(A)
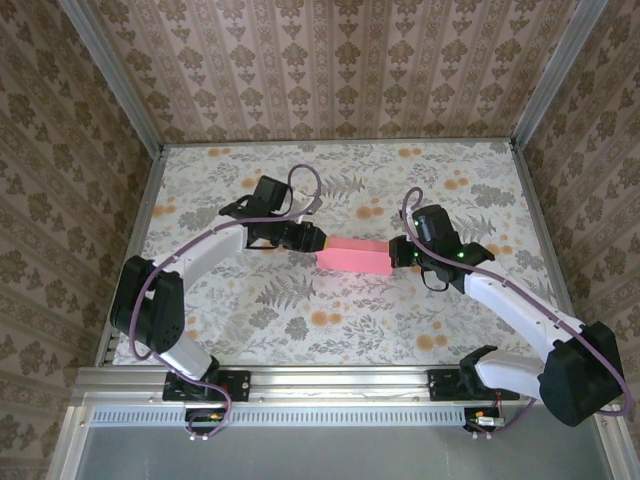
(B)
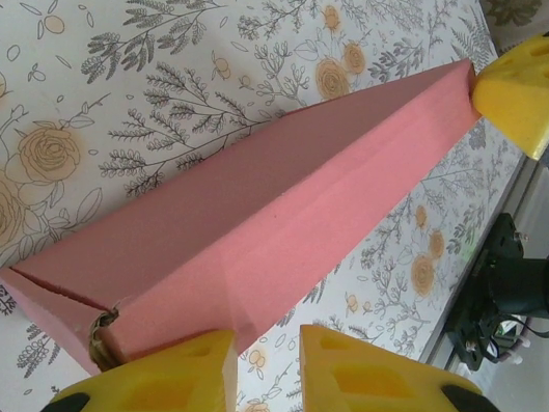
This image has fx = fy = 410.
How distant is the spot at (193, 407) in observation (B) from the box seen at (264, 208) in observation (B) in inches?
2.1 in.
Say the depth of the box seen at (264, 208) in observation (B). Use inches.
4.1 in.
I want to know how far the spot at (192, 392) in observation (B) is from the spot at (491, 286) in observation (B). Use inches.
18.0 in.
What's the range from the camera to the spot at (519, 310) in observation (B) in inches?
17.2 in.
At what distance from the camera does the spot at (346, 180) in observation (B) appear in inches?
5.0 in.
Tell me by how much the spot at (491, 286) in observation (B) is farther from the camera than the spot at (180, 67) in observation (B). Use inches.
8.3 in.
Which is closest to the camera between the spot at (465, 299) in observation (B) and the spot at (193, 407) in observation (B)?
The spot at (193, 407) in observation (B).
